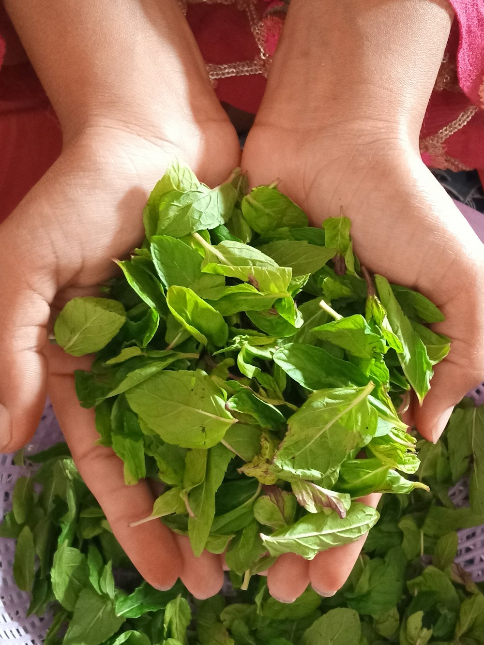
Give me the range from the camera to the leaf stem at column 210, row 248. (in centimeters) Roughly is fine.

~30 cm.

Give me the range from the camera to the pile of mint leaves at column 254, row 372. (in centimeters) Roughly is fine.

~29 cm.

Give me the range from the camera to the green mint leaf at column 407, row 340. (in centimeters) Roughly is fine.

~31 cm.

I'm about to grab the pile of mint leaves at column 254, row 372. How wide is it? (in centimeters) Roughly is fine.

~13 cm.

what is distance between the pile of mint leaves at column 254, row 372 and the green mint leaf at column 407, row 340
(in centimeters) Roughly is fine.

~6 cm.

